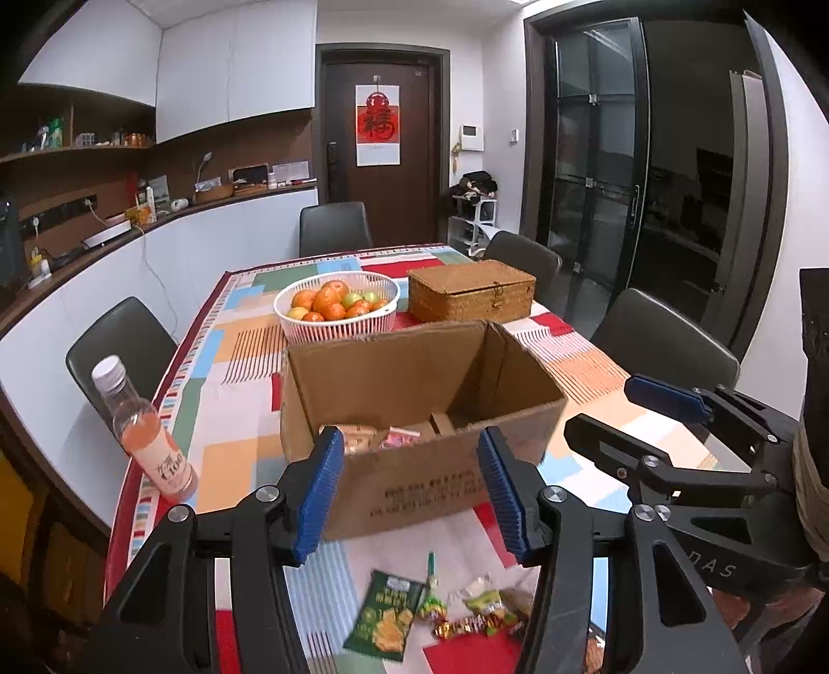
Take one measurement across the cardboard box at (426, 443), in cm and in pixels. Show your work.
Real span: about 19.9 cm
Edge pixels: (408, 329), (438, 517)
Span in pixels = sqrt((438 - 408)^2 + (517 - 329)^2) = 190 px
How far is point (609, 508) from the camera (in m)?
0.30
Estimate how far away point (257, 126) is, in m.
1.52
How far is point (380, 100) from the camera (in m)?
1.82
